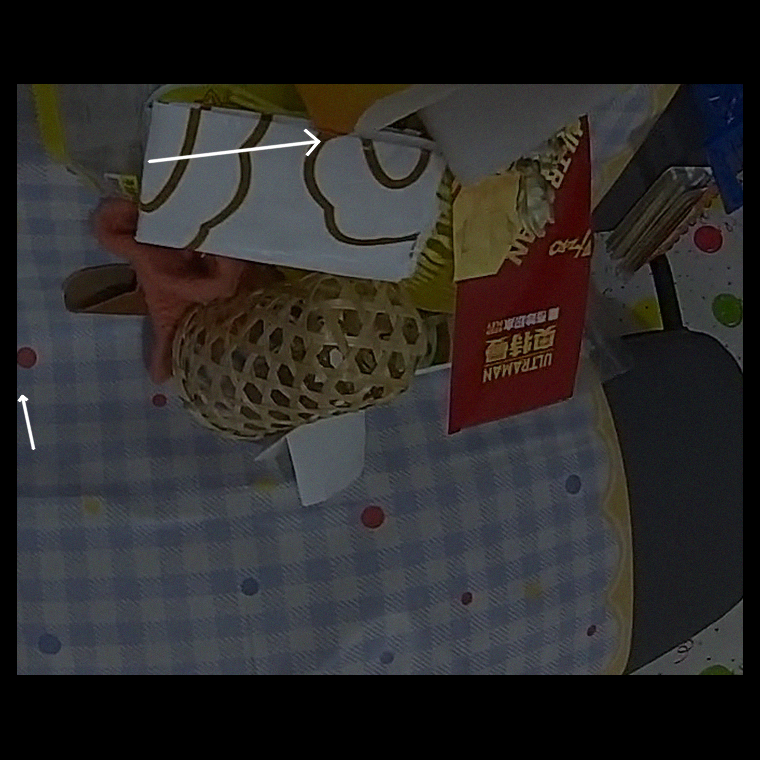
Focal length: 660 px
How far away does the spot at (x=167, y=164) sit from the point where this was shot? 23.8 cm.
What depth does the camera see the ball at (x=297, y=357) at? 33.0 cm.
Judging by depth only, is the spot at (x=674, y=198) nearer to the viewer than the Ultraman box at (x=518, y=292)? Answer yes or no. No.
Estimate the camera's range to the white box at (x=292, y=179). 24.9 cm.
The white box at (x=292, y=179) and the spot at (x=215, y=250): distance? 5.0 cm.
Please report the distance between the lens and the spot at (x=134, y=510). 40.0 cm.
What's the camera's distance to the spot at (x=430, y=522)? 44.2 cm.
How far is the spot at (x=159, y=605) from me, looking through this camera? 39.1 cm.
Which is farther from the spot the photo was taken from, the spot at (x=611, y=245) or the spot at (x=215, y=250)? The spot at (x=611, y=245).
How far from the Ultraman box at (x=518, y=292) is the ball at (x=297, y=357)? 11.2 cm.
